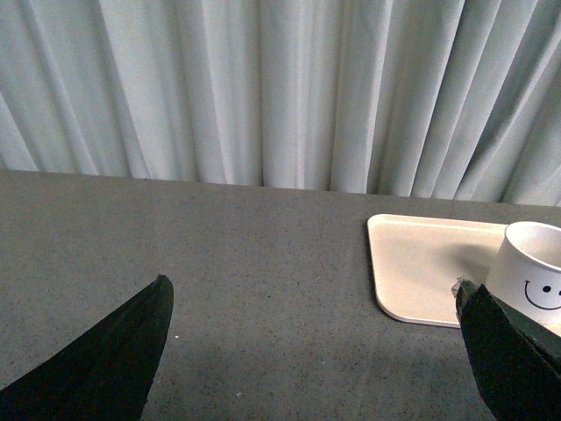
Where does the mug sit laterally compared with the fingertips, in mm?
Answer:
238 millimetres to the right
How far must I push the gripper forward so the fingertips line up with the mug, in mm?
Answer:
about 195 millimetres
